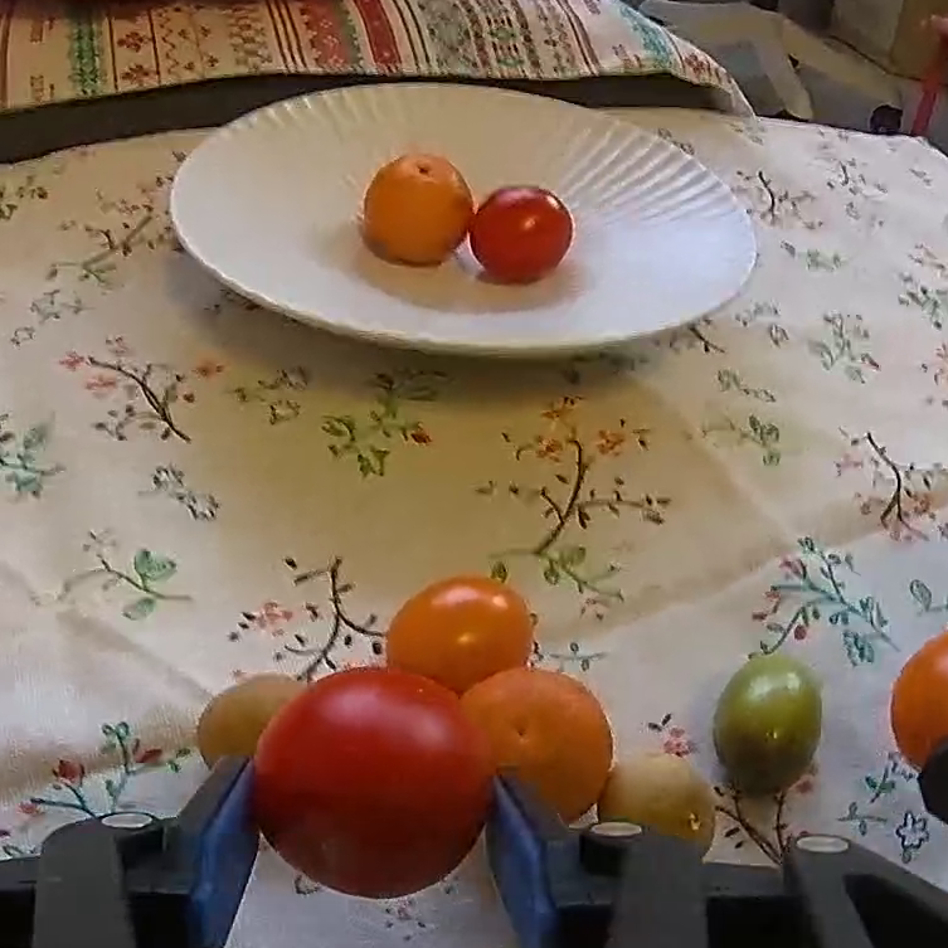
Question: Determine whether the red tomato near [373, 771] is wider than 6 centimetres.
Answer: no

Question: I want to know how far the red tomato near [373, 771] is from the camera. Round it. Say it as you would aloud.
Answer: thirteen centimetres

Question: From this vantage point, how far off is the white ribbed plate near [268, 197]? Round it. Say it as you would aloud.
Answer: thirty-four centimetres

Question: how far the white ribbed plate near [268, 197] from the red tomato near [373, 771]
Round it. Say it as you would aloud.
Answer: twenty-seven centimetres

